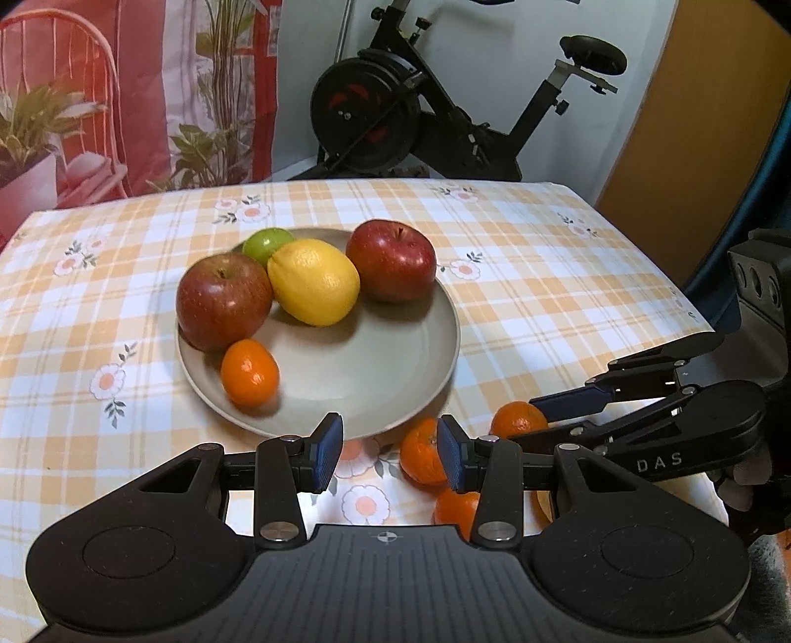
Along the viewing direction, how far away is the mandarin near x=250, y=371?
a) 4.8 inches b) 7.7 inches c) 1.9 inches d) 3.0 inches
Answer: b
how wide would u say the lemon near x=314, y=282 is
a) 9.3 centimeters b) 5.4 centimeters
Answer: b
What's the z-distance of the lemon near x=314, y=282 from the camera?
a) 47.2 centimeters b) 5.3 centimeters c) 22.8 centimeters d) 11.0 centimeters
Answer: c
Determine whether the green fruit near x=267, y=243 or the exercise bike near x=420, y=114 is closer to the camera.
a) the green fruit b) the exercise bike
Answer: a
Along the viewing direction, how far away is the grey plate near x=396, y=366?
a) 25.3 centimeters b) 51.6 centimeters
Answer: a
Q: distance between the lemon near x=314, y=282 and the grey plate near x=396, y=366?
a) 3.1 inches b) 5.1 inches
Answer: a
